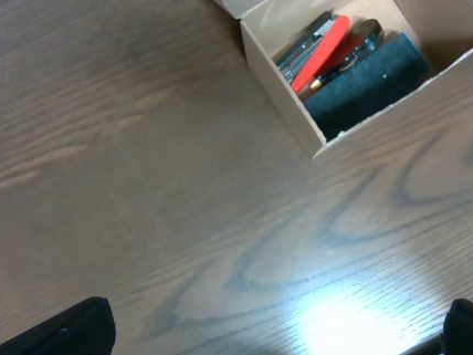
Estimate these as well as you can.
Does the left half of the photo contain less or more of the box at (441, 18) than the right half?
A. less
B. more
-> A
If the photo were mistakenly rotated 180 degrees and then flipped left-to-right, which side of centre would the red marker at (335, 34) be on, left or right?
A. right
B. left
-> A
